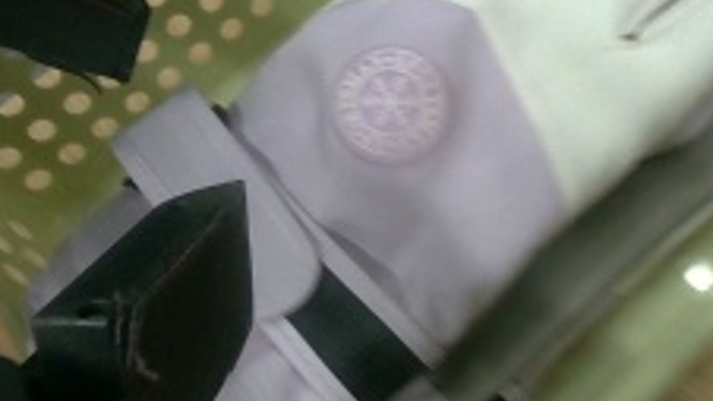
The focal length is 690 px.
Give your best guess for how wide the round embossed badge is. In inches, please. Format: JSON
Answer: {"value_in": 1.1}
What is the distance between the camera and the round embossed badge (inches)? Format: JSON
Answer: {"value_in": 6.7}
